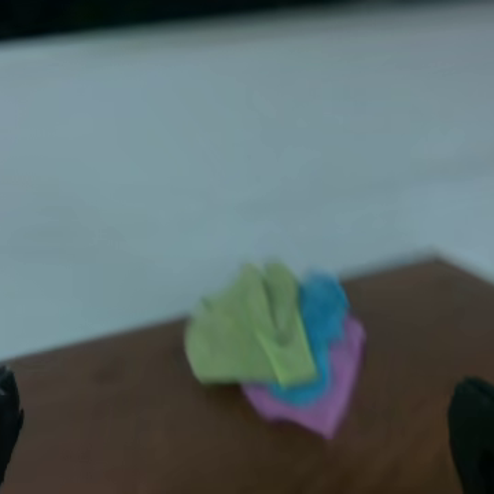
Looking down the gripper's axis, the fingertips are behind the green cloth @ (249, 347) by twenty-nine centimetres.
Measured from the fingertips, the blue cloth @ (324, 306) is forty-three centimetres away.
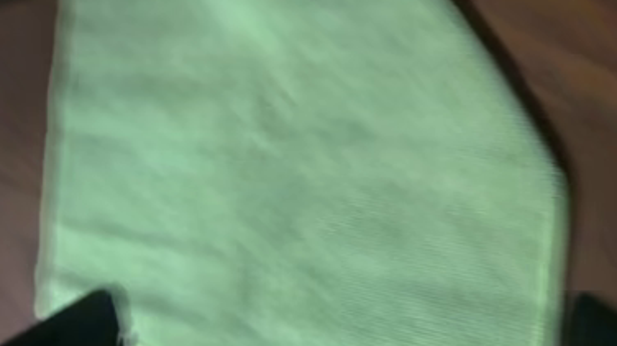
Looking down the gripper's axis, the fingertips are behind the green cloth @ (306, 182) by seventeen centimetres.
